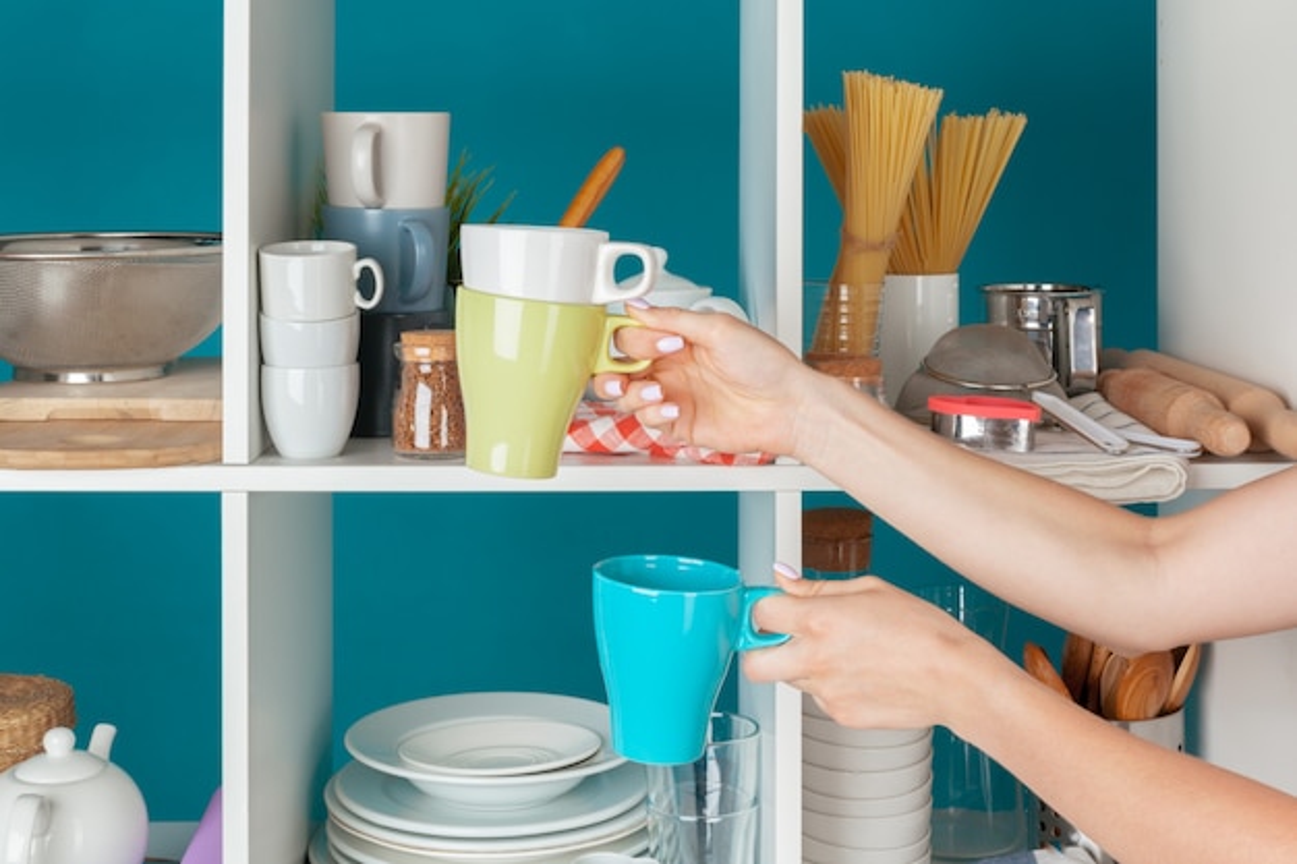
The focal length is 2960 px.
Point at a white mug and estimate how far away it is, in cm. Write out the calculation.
Location: (552, 264)
Edge pixels: (460, 255), (659, 274)
Size in pixels = sqrt((659 - 460)^2 + (274 - 255)^2) = 200 px
Actual size: about 11.3 cm
Distance from the camera = focal length * actual size / size in pixels = 2960 * 11.3 / 200 = 167.2 cm
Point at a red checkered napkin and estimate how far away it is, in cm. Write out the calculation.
Location: (637, 438)
Edge pixels: (568, 425), (773, 461)
Size in pixels = sqrt((773 - 568)^2 + (461 - 425)^2) = 208 px
Actual size: about 13.7 cm
Distance from the camera = focal length * actual size / size in pixels = 2960 * 13.7 / 208 = 195.0 cm
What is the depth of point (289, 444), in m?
1.914
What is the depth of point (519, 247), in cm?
166.9
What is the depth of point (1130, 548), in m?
1.892
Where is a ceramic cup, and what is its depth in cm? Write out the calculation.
Location: (670, 649)
Edge pixels: (649, 763), (684, 558)
Size in pixels = sqrt((684 - 649)^2 + (763 - 558)^2) = 208 px
Actual size: about 12.2 cm
Distance from the camera = focal length * actual size / size in pixels = 2960 * 12.2 / 208 = 173.6 cm
